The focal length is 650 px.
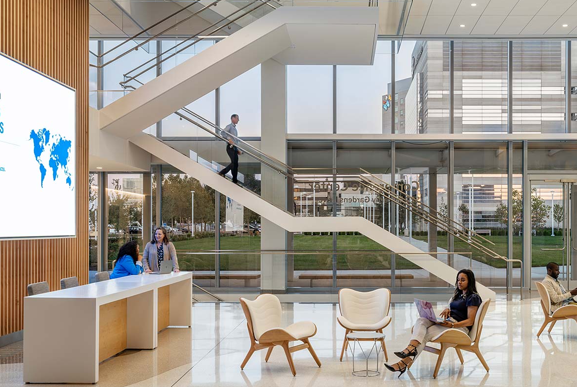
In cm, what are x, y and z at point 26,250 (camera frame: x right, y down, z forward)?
(-350, 75, 908)

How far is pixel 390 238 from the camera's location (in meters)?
14.0

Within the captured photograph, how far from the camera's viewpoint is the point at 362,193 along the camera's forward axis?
14.8 metres

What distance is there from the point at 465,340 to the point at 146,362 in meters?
3.77

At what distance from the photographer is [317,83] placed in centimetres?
1626

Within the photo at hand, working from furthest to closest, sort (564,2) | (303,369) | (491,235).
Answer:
(491,235), (564,2), (303,369)

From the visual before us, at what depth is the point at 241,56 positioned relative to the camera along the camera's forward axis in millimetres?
12317

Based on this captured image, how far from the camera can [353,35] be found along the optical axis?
41.0 ft

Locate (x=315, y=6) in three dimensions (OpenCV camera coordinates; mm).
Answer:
(505, -3413, 11889)

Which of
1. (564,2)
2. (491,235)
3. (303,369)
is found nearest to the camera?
(303,369)

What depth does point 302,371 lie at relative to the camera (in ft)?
24.2

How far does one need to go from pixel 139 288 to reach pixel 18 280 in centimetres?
193

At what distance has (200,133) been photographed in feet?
47.1

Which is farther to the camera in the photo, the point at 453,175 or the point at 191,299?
the point at 453,175

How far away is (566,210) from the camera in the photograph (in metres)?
15.9

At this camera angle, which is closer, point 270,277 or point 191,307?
point 191,307

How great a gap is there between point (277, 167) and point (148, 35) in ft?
12.6

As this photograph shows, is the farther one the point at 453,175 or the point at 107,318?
the point at 453,175

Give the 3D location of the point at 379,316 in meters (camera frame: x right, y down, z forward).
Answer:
(1.20, 1.61, 8.51)

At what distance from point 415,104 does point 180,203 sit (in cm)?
632

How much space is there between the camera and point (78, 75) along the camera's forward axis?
10657 mm

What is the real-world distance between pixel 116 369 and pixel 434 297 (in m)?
8.15

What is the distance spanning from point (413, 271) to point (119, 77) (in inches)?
291
